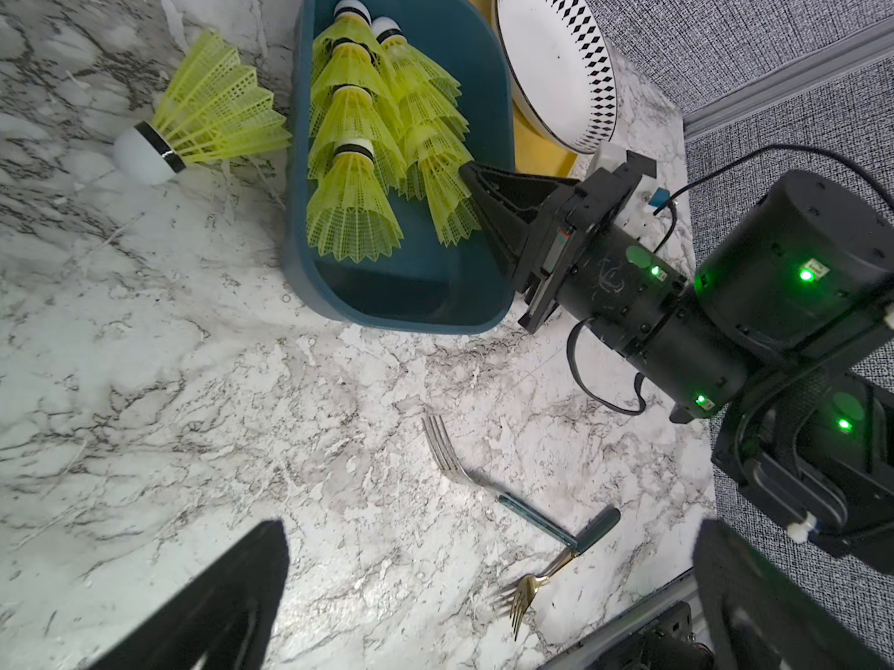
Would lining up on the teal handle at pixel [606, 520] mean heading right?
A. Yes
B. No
A.
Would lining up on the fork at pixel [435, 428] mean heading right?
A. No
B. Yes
A.
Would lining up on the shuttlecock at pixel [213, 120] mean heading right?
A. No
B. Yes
A.
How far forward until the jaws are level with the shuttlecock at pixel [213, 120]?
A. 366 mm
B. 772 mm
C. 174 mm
C.
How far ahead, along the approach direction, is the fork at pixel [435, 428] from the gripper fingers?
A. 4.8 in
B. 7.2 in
B.
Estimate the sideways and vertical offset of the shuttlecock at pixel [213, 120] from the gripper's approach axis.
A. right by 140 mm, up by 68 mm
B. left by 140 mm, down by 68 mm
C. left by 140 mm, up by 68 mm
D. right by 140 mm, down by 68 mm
C.
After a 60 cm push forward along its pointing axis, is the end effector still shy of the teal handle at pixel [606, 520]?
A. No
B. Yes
A.
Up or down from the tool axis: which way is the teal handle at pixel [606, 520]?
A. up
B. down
B.
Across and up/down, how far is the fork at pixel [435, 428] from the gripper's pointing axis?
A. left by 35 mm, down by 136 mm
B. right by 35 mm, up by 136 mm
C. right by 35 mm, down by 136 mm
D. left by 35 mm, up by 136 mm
A.
